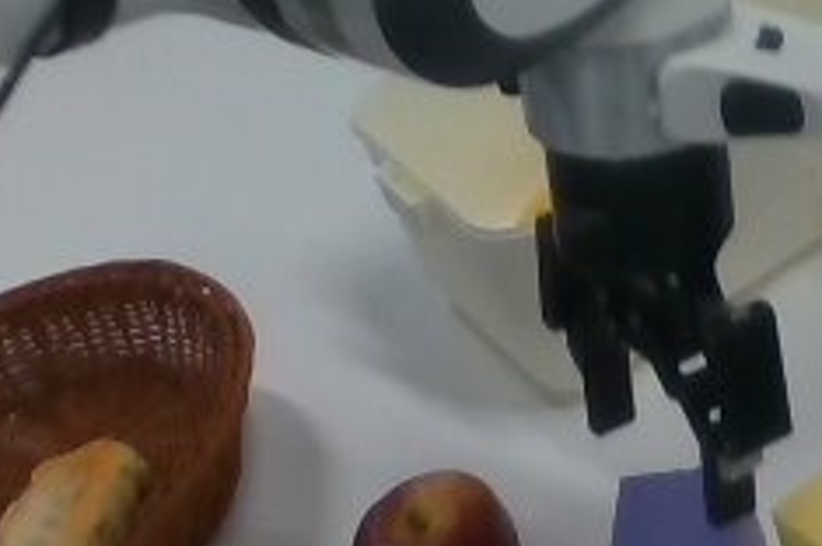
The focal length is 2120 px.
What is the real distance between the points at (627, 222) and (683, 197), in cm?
2.4
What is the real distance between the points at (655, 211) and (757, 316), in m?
0.057
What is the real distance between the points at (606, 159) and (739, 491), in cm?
14.8
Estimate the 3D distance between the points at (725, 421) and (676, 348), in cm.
3.9
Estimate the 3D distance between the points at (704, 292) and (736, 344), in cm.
3.5
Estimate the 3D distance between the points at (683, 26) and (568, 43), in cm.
4.4
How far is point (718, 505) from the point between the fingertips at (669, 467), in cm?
5.1
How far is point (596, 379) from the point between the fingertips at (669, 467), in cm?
5.1
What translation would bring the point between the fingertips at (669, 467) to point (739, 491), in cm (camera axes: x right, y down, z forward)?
2.9, -0.2, -5.1
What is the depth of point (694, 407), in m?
0.854
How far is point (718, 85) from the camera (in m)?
0.804
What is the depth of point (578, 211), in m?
0.835
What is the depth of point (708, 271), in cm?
84.8
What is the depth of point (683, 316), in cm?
84.4
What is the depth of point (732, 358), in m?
0.824
